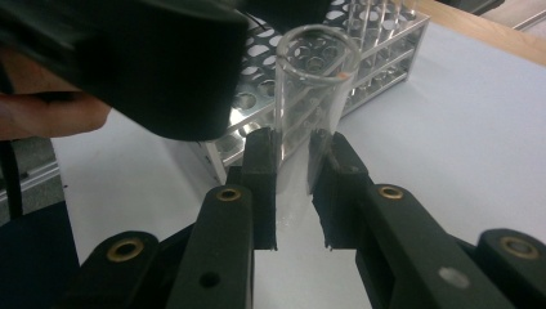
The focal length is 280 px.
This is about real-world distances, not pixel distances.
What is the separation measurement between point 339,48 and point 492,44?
44.4cm

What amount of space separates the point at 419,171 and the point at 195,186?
19.9 centimetres

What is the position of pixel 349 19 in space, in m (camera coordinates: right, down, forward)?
(0.074, -0.129, 0.268)

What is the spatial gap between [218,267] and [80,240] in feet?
0.784

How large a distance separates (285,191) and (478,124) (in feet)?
0.883

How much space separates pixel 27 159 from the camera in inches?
46.74

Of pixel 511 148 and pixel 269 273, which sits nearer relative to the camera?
pixel 269 273

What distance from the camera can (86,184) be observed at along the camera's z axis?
26.4cm

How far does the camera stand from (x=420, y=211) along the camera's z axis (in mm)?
65

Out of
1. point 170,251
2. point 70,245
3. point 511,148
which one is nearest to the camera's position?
point 170,251

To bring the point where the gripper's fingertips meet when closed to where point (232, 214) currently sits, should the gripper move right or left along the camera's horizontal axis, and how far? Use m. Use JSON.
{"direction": "left", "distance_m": 0.018}

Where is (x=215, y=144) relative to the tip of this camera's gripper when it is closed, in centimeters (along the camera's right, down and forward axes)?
(-5.2, -1.4, 10.1)

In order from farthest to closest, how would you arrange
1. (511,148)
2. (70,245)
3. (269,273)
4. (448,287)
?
(70,245)
(511,148)
(269,273)
(448,287)

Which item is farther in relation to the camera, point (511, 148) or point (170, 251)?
point (511, 148)

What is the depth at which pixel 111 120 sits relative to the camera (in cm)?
31.6

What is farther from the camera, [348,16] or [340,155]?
[348,16]

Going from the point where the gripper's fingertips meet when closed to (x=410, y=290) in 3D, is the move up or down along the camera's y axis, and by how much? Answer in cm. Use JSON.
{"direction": "down", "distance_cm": 1.8}

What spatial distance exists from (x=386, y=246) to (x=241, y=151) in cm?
16.9

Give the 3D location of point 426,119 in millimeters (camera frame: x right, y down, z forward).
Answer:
(156, -36, 282)

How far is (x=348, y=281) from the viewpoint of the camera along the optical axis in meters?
0.194

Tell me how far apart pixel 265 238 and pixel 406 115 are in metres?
0.258

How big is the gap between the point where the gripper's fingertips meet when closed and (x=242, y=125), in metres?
0.099

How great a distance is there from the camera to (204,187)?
0.252 m

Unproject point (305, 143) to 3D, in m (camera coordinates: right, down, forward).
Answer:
(0.009, -0.003, 0.076)

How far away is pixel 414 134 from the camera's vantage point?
0.271 metres

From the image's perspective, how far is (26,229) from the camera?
295 millimetres

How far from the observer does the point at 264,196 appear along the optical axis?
7.8cm
